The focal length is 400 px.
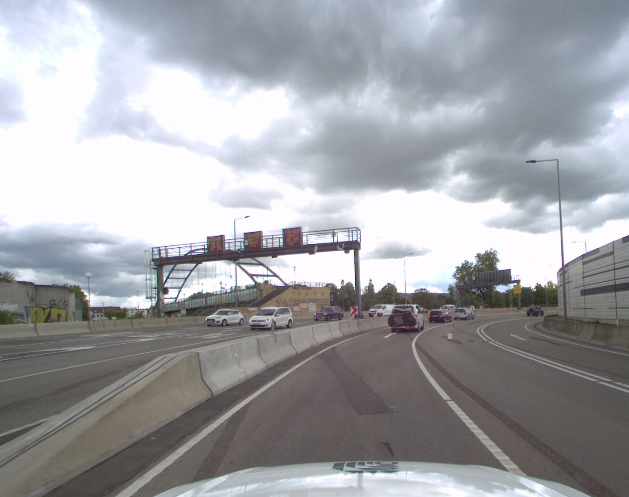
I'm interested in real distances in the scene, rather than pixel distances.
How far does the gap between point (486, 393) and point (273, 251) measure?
26.5m

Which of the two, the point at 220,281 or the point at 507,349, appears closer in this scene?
the point at 507,349

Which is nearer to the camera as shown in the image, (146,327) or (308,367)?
(308,367)

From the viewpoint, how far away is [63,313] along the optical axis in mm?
35063

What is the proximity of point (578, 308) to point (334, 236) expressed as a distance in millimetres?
17922

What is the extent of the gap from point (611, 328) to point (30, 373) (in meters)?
21.6

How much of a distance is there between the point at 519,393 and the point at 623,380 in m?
3.12

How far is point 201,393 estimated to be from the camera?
6.88 metres

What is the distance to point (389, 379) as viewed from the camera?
8471 mm

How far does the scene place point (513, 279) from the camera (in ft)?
241

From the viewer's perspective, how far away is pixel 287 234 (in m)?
33.5

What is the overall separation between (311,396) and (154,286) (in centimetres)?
3271

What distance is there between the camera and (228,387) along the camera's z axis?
7981 mm

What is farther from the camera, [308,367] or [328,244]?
[328,244]

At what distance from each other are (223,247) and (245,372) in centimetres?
2697

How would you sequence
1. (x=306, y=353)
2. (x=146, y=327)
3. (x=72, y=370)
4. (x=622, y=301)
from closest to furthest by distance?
(x=72, y=370) < (x=306, y=353) < (x=622, y=301) < (x=146, y=327)

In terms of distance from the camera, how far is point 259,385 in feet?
27.4

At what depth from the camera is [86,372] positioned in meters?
11.1

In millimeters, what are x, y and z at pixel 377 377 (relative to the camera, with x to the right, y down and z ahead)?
(1453, 2890, 8786)

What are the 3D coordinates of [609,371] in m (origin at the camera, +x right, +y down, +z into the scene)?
(7.36, 2.96, 8.95)

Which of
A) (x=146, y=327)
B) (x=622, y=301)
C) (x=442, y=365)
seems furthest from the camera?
(x=146, y=327)

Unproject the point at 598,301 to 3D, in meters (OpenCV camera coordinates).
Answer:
(16.48, 2.89, 21.44)

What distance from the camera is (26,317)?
25371mm
